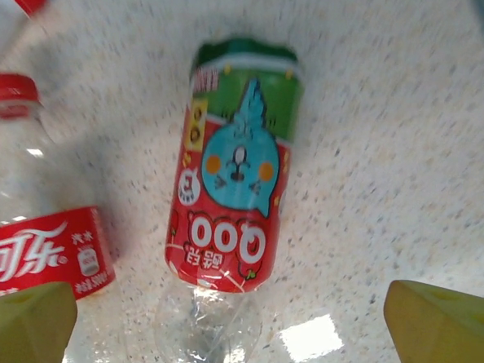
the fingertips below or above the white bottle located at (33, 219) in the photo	below
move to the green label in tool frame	right 3 centimeters, up 4 centimeters, forward 9 centimeters
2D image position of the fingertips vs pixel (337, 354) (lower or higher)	higher
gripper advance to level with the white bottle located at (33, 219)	6 centimeters
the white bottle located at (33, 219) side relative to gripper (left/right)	left
